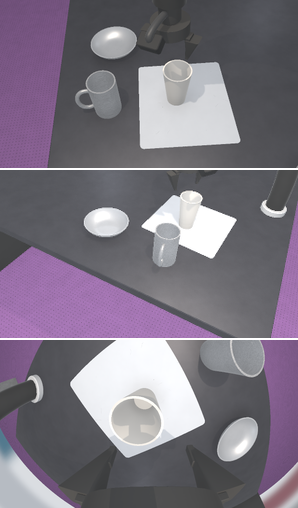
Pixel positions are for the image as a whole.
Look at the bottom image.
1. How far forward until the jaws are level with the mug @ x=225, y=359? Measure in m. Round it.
0.06 m along the approach axis.
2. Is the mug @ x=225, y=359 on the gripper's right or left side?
Looks like right.
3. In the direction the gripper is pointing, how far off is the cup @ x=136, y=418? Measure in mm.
The cup @ x=136, y=418 is 102 mm ahead.
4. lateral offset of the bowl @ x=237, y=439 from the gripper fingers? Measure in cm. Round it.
It's 26 cm right.
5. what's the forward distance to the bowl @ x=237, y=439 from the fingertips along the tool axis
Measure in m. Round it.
Around 0.13 m to go.
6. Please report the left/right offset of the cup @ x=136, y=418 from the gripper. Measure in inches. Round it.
Should be 1 in left.
